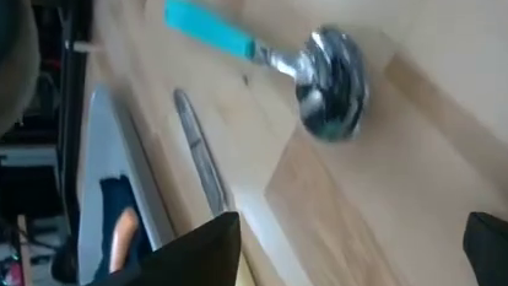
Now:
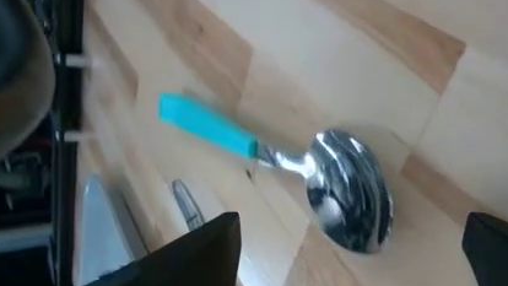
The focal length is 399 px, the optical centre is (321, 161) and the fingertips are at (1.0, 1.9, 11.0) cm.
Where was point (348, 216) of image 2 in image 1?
[326, 105]
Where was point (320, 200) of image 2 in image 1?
[306, 95]
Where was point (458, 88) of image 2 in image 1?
out of view
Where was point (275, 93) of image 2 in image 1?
out of view
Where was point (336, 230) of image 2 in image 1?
[316, 116]
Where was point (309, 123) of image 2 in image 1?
[305, 23]
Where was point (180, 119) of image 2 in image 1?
[185, 24]
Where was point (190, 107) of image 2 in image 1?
[195, 11]
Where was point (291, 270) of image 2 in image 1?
[275, 170]
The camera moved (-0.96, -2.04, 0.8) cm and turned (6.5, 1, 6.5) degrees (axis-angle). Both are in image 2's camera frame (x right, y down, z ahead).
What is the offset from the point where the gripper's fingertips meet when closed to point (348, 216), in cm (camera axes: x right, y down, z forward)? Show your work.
Match in image 1: (326, 105)
Lens distortion: small
With the camera's turn undone = (326, 105) rotated by (-6.5, -1, -6.5) degrees = (315, 151)
Parallax in y = 151 − 216 = -65 px
Pixels from centre = 151 − 161 = -10 px
Depth = (focal length × move down − pixels from centre × move ahead) / parallax = (399 × (-2.04) − (-10) × 0.8) / (-65) = (-813.96 − (-8)) / (-65) = -805.96 / (-65) = 12.4 cm
Right of the camera = (x − centre x) × depth / focal length = (348 − 321) × 12.4 / 399 = 0.8 cm
Down from the camera = (y − centre y) × depth / focal length = (216 − 161) × 12.4 / 399 = 1.7 cm
From the fingertips = (right, down, depth) − fingertips = (0.8, 1.7, 12.4) − (1.0, 1.9, 11.0) = (-0.2, -0.2, 1.4) cm
Would the fingertips close on that exact spot? maybe
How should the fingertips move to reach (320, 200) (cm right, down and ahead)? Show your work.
Match in image 1: (306, 95)
Lens distortion: small
With the camera's turn undone = (306, 95) rotated by (-6.5, -1, -6.5) degrees = (294, 143)
Parallax in y = 143 − 200 = -57 px
Pixels from centre = 143 − 161 = -18 px
Depth = (focal length × move down − pixels from centre × move ahead) / parallax = (399 × (-2.04) − (-18) × 0.8) / (-57) = (-813.96 − (-14.4)) / (-57) = -799.56 / (-57) = 14.0 cm
Right of the camera = (x − centre x) × depth / focal length = (320 − 321) × 14.0 / 399 = 0.0 cm
Down from the camera = (y − centre y) × depth / focal length = (200 − 161) × 14.0 / 399 = 1.4 cm
From the fingertips = (right, down, depth) − fingertips = (0.0, 1.4, 14.0) − (1.0, 1.9, 11.0) = (-1.0, -0.5, 3.0) cm
Would the fingertips close on that exact spot? no
